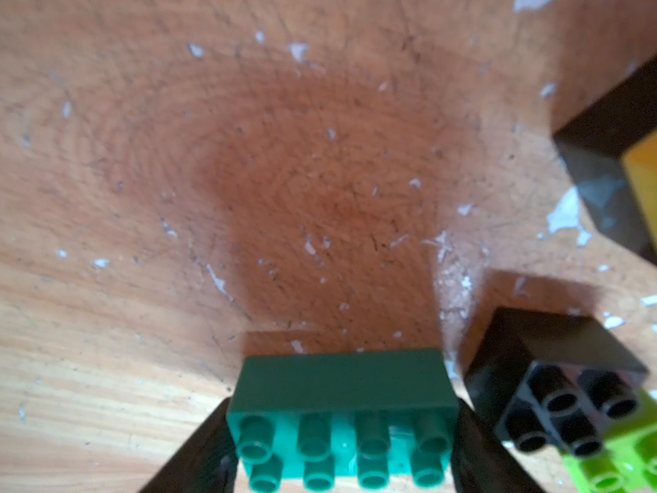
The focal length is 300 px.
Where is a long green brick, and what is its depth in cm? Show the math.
Position in the image: (327, 418)
Opposite edges: (229, 427), (456, 417)
Span in pixels = sqrt((456 - 229)^2 + (427 - 417)^2) = 227 px
Actual span ≈ 6.3 cm
Distance = focal length * actual span / span in pixels = 300 * 6.3 / 227 = 8.3 cm
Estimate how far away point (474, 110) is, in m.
0.065
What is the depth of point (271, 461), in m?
0.086
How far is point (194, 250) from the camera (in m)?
0.080
